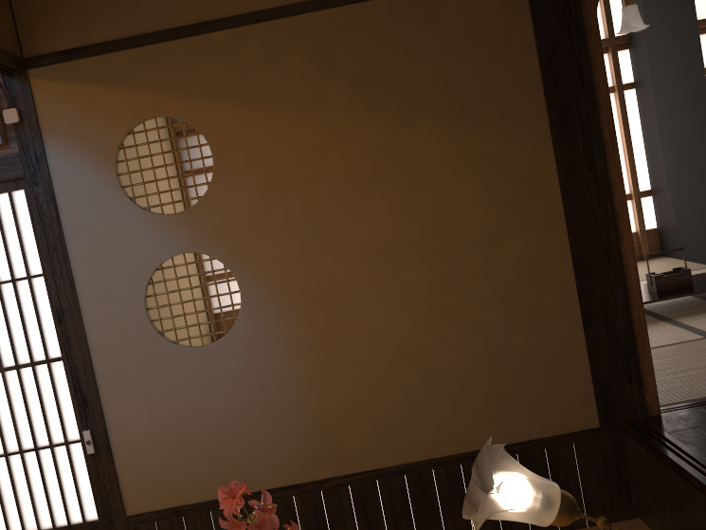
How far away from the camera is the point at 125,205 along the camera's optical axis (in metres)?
3.58

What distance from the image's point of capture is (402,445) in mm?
3744

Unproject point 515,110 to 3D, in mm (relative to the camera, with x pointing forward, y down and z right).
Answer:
(3629, -659, 689)

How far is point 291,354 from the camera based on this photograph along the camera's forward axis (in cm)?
368

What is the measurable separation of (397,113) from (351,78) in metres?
0.25

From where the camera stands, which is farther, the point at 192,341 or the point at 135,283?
the point at 192,341

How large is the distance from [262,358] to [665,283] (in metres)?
3.34

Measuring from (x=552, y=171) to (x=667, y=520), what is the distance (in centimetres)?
150

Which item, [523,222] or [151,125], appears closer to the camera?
[523,222]

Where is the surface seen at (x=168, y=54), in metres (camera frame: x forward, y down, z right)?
(3.53, -0.89, -0.79)

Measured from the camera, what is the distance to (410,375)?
12.2 ft

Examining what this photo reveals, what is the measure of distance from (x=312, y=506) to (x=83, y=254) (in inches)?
59.1

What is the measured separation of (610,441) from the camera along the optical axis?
12.4 ft

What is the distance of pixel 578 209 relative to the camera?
12.1 feet

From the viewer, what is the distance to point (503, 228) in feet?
12.1

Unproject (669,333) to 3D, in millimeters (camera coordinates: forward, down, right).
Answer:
(5175, 410, 1897)

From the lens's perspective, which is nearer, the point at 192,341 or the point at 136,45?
the point at 136,45

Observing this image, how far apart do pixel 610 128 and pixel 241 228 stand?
1.64 m

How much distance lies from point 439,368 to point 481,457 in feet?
4.16

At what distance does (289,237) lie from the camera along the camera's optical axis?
11.9 ft

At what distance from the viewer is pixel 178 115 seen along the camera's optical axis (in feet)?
11.7
